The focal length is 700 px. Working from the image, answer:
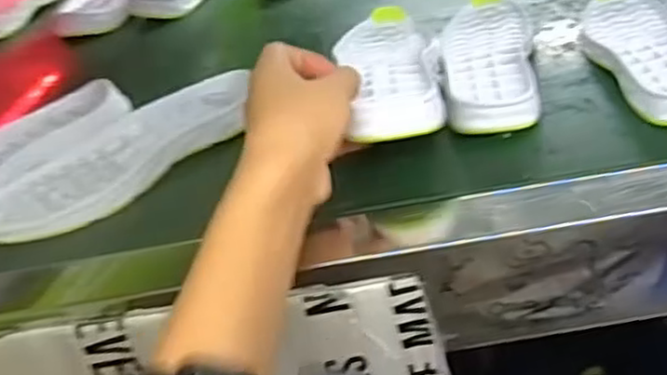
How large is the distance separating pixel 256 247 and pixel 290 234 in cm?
3.1

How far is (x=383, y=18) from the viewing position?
60.7cm

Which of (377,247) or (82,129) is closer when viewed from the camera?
(377,247)

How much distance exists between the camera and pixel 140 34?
2.811ft

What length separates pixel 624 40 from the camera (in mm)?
526

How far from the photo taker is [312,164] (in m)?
0.398

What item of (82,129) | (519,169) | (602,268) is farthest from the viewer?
(602,268)

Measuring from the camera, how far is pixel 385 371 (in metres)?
0.436

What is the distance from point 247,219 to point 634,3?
0.412 metres

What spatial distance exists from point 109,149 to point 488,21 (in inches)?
12.72

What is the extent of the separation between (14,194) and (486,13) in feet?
1.287

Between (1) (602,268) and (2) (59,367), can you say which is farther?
(1) (602,268)

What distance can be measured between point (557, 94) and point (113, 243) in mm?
358

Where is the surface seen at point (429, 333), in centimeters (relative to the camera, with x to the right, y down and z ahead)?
(5.9, 8.5, 41.8)

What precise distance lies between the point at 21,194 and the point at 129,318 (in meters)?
0.176

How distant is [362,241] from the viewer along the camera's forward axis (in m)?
0.504

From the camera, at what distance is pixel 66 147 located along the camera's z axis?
597 millimetres

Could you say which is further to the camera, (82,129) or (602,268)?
(602,268)

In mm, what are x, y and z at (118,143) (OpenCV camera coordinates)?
(-153, -36, 591)

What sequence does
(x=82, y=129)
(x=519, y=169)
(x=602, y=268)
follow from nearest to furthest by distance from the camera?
(x=519, y=169), (x=82, y=129), (x=602, y=268)

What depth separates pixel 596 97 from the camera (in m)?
0.497

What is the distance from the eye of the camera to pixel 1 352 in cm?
46.4

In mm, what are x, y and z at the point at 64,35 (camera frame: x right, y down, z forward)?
(-287, -176, 878)
